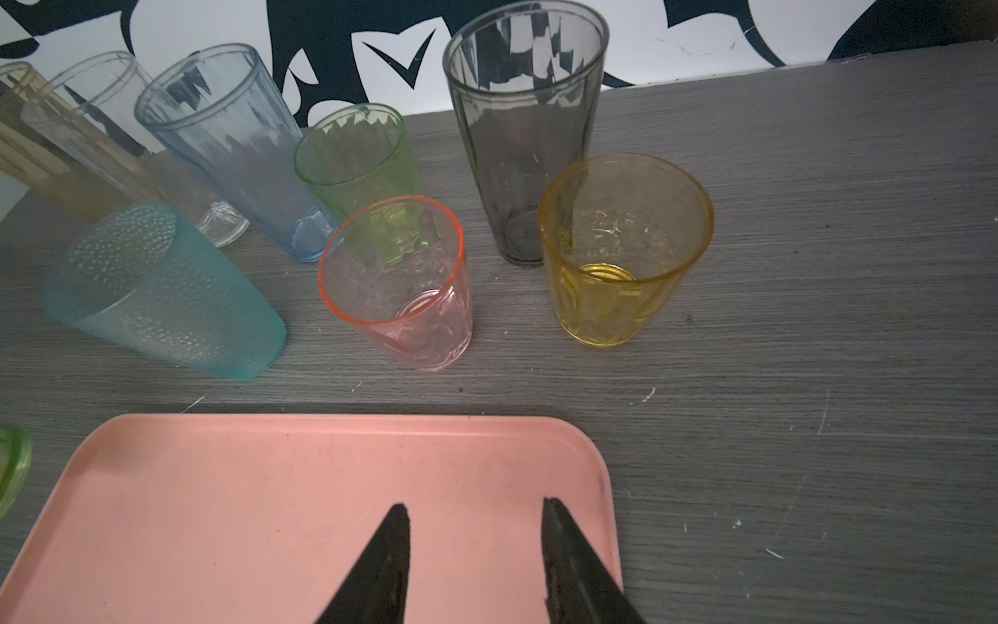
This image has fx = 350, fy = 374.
The camera is staying still. Which way should the salmon-pink tray at (206, 518) move so it's centred from side to side in the photo?
right
How do I get the salmon-pink tray at (206, 518) to the location of the tall blue tumbler at (213, 109)? Answer in camera directions: left/right, up/down, forward/back.
right: 0.02 m, up: 0.24 m, back: 0.02 m
